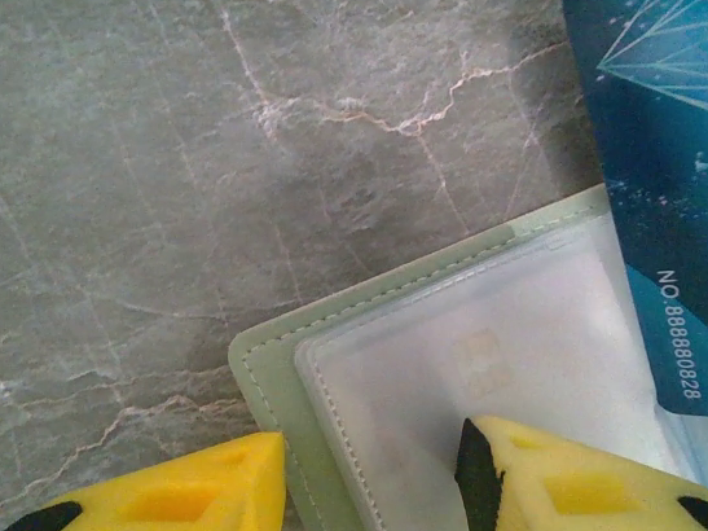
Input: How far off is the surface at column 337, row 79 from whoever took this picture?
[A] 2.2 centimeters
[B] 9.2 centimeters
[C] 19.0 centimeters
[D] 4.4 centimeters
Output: B
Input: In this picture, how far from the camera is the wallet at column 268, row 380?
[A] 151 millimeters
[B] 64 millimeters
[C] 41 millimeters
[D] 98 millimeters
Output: D
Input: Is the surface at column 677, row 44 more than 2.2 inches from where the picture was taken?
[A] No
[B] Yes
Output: B
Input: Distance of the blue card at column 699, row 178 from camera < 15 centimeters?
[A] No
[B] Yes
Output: B
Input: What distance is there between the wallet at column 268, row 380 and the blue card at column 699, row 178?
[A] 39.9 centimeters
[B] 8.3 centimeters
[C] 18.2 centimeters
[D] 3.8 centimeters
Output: B
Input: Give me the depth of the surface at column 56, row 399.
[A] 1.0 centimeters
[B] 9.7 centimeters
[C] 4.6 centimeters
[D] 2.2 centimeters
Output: B
